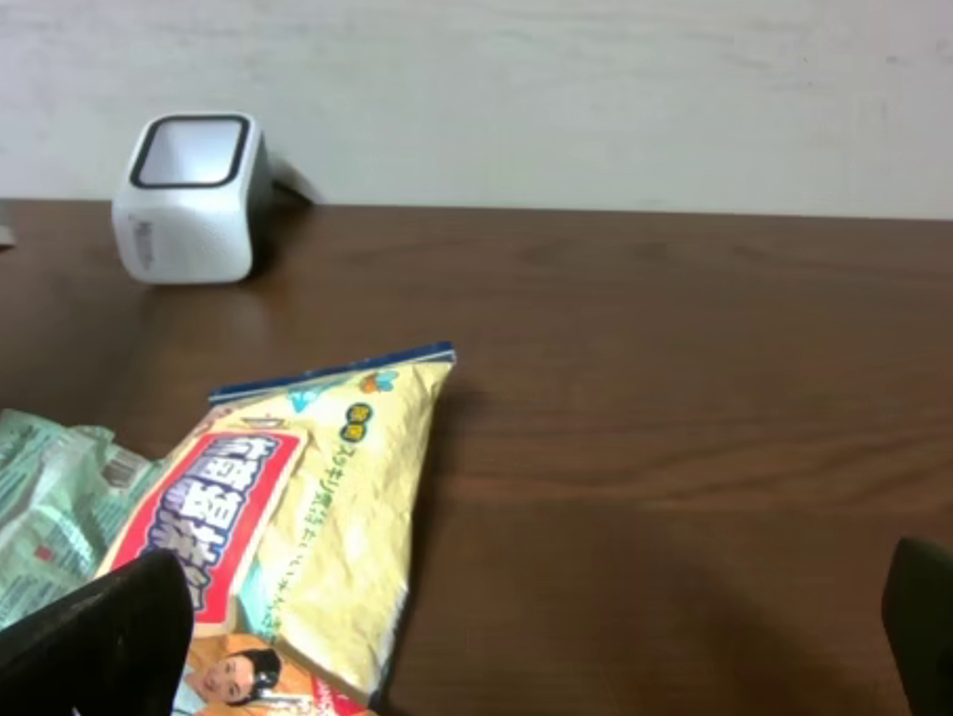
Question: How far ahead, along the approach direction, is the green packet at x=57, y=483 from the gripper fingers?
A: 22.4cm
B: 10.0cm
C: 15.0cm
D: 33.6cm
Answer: C

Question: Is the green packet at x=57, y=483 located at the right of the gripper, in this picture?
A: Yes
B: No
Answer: B

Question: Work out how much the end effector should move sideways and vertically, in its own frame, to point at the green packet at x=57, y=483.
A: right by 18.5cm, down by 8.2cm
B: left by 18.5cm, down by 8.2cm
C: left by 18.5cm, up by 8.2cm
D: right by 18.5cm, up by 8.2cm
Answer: B

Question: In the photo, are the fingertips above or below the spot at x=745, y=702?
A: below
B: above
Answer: B

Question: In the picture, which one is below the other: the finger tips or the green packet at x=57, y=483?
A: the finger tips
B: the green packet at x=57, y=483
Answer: A

